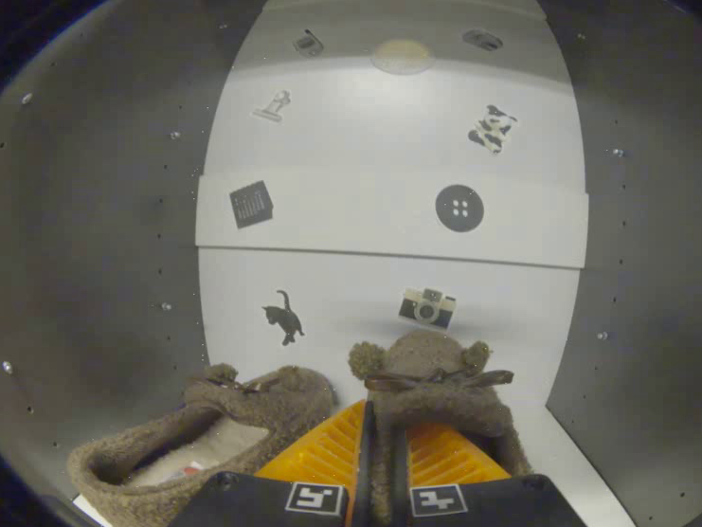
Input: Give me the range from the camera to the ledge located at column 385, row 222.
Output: 9.0in, roughly.
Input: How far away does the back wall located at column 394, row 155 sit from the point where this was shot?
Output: 8.8in.
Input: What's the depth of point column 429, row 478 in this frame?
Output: That's 2.9in.
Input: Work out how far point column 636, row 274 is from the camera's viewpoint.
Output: Around 5.4in.
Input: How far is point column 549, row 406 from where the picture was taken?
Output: About 8.5in from the camera.
